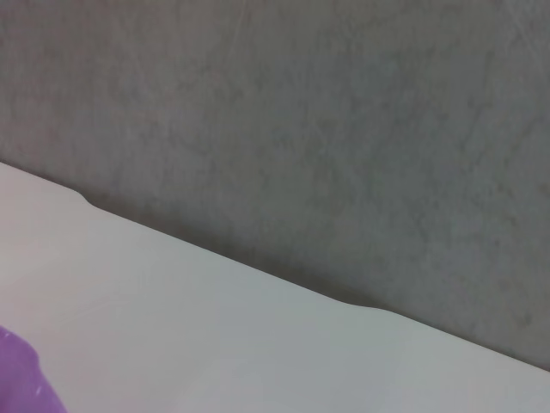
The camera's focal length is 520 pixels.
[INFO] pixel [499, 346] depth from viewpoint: 53.2 centimetres
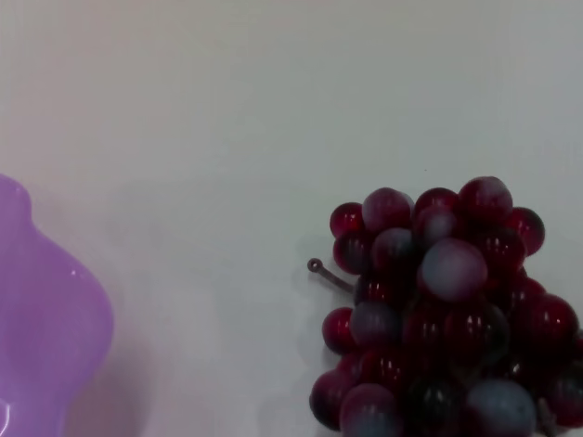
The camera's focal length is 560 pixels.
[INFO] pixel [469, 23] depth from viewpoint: 40.3 centimetres
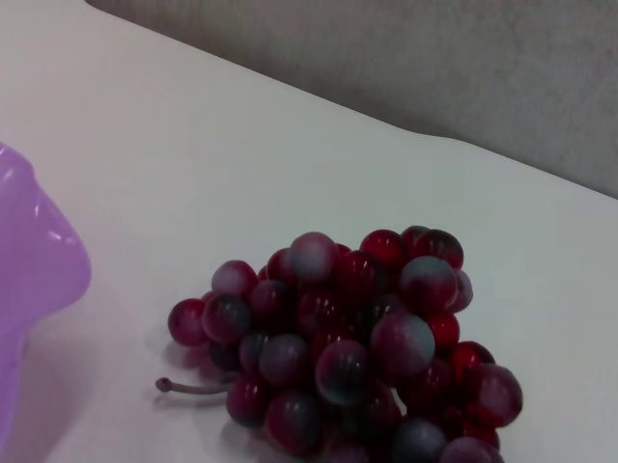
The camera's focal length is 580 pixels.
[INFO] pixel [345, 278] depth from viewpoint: 20.8 centimetres
